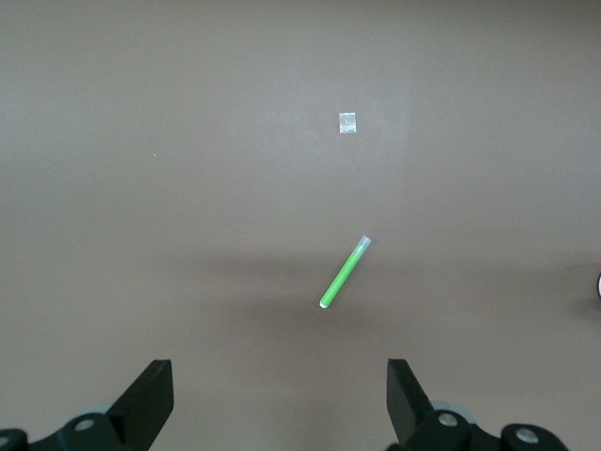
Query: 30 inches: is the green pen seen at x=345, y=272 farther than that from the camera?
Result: No
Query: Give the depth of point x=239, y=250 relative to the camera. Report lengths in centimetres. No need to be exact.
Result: I'd say 58 centimetres.
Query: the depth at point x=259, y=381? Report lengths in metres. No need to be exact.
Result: It's roughly 0.61 metres from the lens.
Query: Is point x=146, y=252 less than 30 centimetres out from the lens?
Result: No
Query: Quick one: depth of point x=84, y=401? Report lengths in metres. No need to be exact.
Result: I'd estimate 0.63 metres.
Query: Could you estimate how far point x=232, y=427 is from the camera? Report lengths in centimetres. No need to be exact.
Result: 62 centimetres or so.
